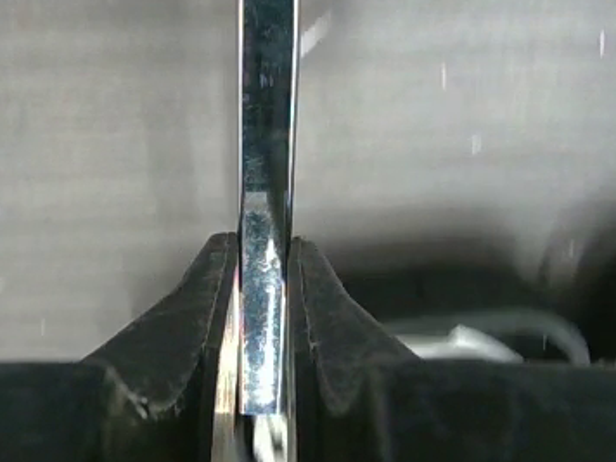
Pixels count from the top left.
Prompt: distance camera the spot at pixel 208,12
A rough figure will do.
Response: Around 17 centimetres.

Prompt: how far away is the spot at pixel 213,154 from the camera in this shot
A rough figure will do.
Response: Around 20 centimetres.

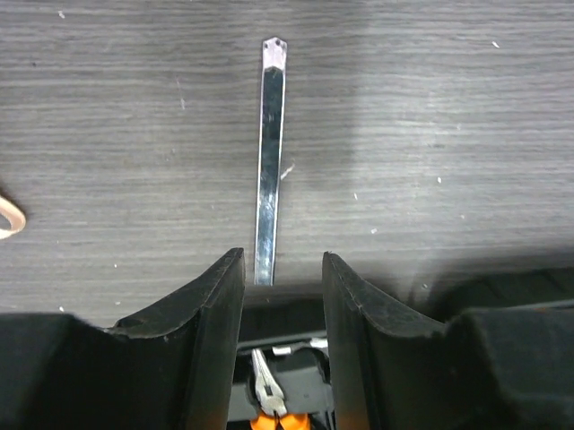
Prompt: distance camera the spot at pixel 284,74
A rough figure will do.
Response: Around 15 centimetres.

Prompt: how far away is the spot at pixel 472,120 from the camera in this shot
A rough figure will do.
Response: Around 16 centimetres.

